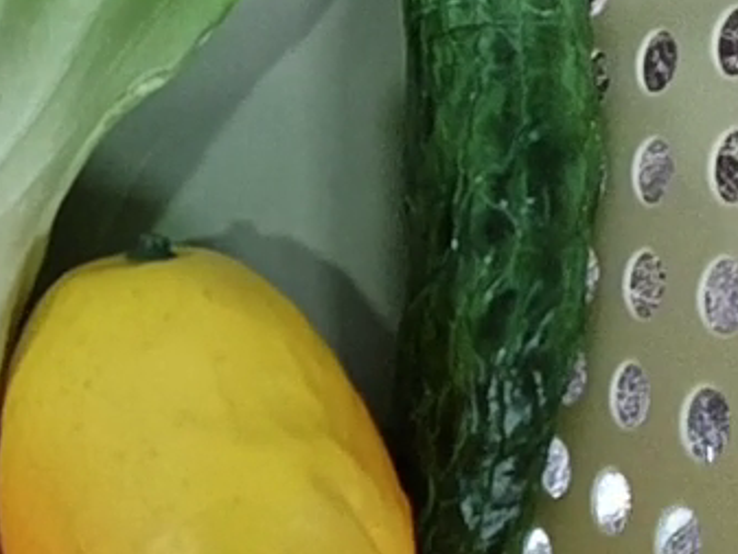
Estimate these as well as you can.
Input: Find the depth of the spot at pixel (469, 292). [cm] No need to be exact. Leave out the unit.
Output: 10
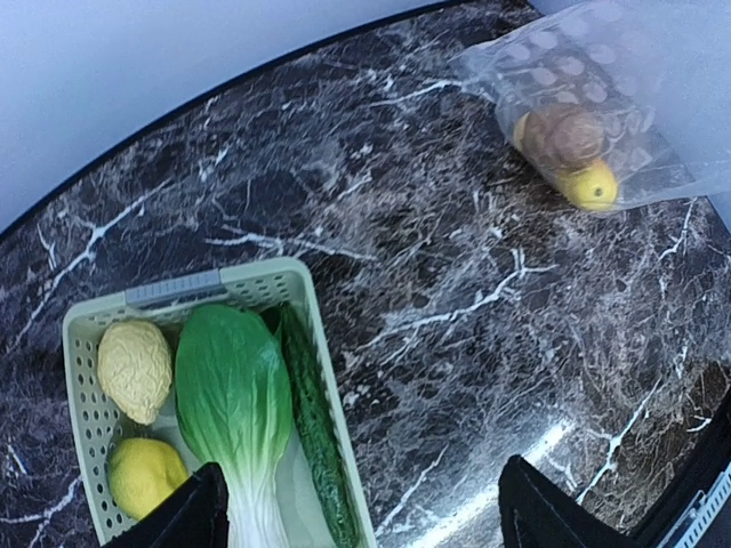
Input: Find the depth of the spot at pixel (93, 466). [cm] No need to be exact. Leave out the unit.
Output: 23
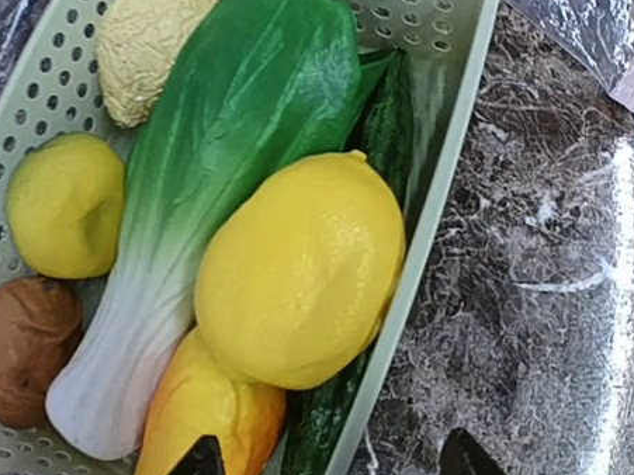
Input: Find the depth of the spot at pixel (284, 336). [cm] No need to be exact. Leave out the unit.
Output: 14
